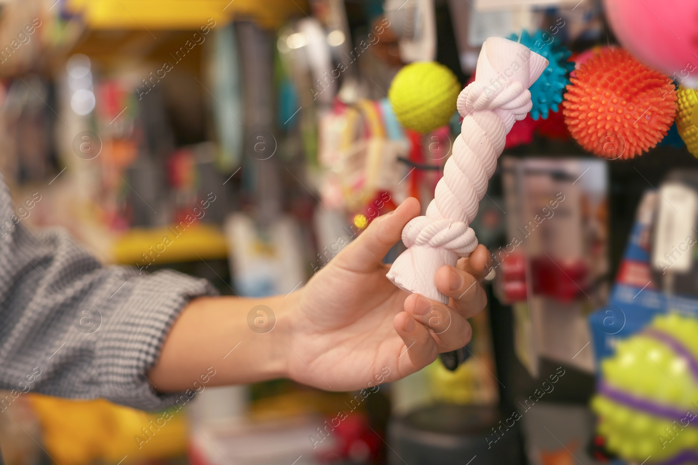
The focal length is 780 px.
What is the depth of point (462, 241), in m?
0.516
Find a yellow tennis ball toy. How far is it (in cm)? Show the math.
Location: (424, 95)
Edges: (403, 126), (443, 66)
Size in pixels = sqrt((443 - 403)^2 + (126 - 66)^2) = 72 px
Actual size: about 5.5 cm
Depth = focal length * actual size / size in pixels = 780 * 5.5 / 72 = 59.6 cm
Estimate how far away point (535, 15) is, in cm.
65.0
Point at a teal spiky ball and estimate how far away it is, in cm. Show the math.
Location: (551, 73)
Edges: (544, 31), (547, 118)
Size in pixels = sqrt((547 - 544)^2 + (118 - 31)^2) = 87 px
Actual size: about 6.0 cm
Depth = focal length * actual size / size in pixels = 780 * 6.0 / 87 = 53.8 cm
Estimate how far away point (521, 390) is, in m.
0.814
